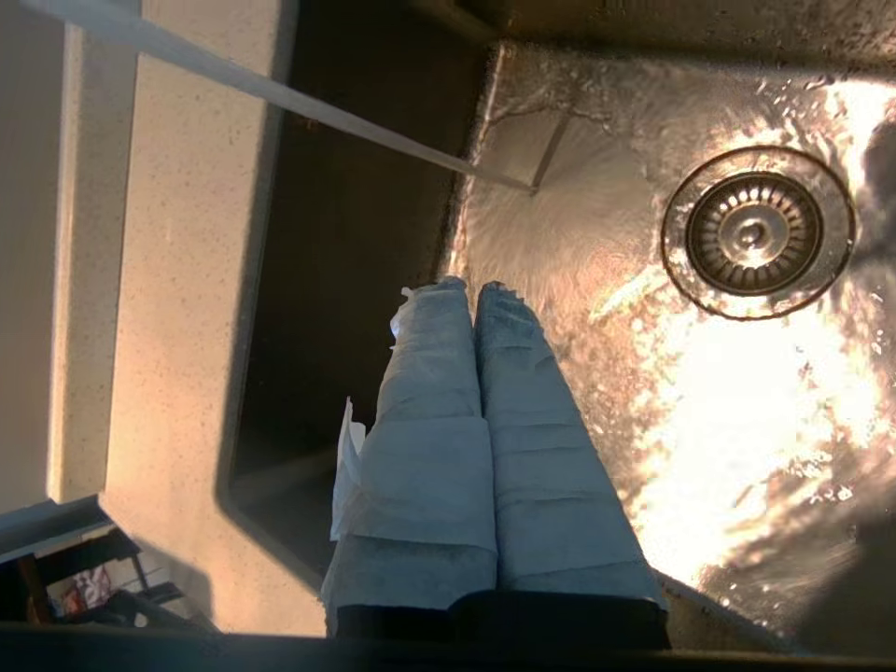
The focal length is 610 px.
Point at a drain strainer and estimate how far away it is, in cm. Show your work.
Pixel: (758, 217)
Opposite edges: (757, 147), (757, 317)
Span in pixels = 317 - 147 = 170 px
Actual span ≈ 11.7 cm
Depth = focal length · actual span / span in pixels = 610 · 11.7 / 170 = 42.0 cm
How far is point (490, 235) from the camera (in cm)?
54.1
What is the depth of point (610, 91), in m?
0.46
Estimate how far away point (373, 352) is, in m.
0.54
